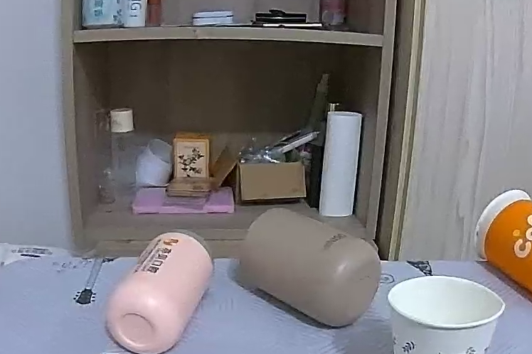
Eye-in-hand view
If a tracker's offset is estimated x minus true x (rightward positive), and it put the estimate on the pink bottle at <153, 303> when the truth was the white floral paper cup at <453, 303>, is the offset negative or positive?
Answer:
negative
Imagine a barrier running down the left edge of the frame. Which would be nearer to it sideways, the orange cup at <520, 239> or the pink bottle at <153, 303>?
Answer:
the pink bottle
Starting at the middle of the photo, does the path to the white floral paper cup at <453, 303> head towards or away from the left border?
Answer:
away from
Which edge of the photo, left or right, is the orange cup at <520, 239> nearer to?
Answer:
right
